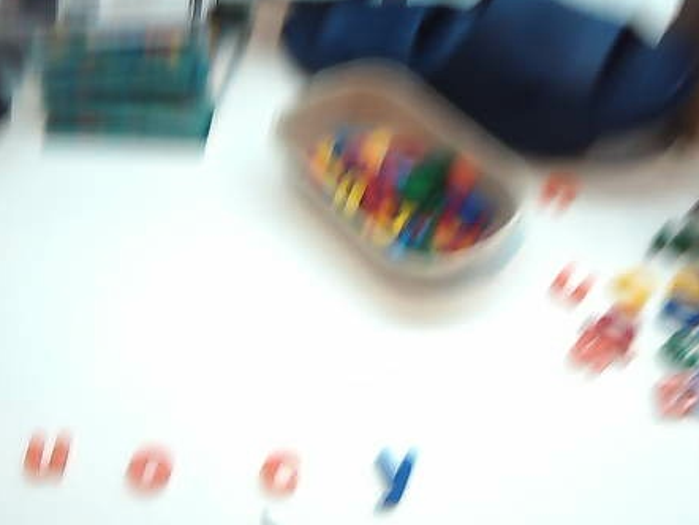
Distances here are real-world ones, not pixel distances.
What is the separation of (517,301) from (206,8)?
0.329 m

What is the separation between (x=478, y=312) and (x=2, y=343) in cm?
30.6

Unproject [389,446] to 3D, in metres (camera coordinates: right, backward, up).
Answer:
(0.023, -0.414, -0.107)

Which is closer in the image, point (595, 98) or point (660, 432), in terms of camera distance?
point (660, 432)

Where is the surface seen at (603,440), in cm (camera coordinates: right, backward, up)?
(14.7, -41.2, -10.3)

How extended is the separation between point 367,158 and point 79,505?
29.9 centimetres

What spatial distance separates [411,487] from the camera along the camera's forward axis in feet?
1.307

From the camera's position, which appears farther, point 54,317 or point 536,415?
point 54,317

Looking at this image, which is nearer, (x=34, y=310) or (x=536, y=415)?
(x=536, y=415)

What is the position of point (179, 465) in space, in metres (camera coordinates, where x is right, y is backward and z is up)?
(-0.097, -0.410, -0.116)

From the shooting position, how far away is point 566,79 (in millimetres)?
484

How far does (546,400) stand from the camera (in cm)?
42.9

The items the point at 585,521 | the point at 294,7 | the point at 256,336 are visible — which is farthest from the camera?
the point at 294,7

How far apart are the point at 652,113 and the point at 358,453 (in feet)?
0.970

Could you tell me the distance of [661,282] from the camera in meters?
0.478

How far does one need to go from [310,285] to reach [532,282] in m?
0.149

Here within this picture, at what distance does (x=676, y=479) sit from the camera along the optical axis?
1.305ft

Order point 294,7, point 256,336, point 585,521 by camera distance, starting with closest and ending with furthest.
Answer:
point 585,521, point 256,336, point 294,7

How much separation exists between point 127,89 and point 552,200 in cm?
33.7

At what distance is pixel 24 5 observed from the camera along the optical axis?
561 millimetres

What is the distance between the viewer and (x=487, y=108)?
516 mm

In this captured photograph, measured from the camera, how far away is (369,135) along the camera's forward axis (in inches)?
22.03

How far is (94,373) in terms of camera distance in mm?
447
